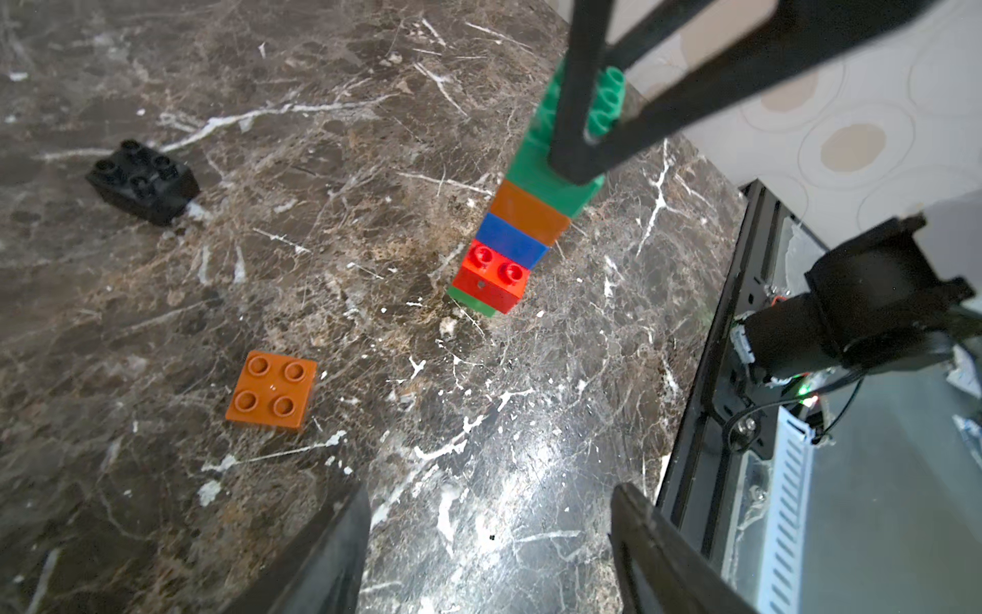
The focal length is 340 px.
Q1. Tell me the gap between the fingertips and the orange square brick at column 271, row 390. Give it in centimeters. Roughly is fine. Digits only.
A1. 13

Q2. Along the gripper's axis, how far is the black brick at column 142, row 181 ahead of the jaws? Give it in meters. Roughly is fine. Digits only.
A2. 0.13

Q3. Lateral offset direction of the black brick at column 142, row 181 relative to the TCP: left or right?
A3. left

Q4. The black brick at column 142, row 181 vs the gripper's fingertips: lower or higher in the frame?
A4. higher

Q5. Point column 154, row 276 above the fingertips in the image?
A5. yes

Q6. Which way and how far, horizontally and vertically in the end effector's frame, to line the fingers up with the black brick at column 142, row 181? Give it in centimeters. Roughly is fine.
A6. left by 18, then up by 6

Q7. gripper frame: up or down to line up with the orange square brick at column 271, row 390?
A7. down

